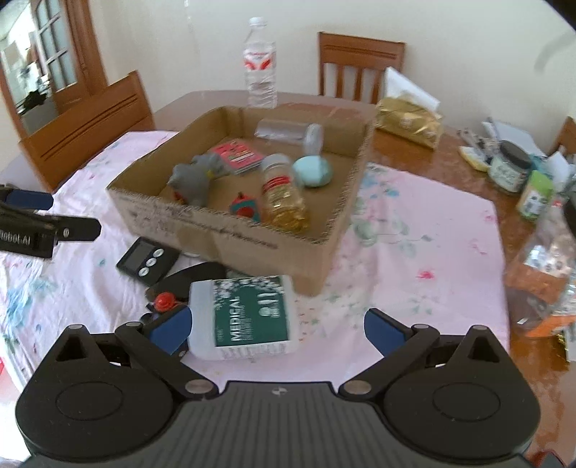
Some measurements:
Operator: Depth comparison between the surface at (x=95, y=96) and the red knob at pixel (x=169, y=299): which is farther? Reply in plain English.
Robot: Looking at the surface at (x=95, y=96) and the red knob at pixel (x=169, y=299), the one further back is the surface at (x=95, y=96).
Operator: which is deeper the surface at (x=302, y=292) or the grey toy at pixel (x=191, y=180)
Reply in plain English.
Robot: Between the grey toy at pixel (x=191, y=180) and the surface at (x=302, y=292), the one that lies farther from the camera is the grey toy at pixel (x=191, y=180).
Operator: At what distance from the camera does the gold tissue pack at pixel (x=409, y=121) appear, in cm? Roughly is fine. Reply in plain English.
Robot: The gold tissue pack at pixel (x=409, y=121) has a depth from the camera of 41cm.
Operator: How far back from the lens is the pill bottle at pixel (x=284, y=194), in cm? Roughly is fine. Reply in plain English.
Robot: The pill bottle at pixel (x=284, y=194) is at a depth of 25cm.
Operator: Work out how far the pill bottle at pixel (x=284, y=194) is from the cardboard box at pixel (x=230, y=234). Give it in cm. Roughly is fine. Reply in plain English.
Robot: The pill bottle at pixel (x=284, y=194) and the cardboard box at pixel (x=230, y=234) are 7cm apart.
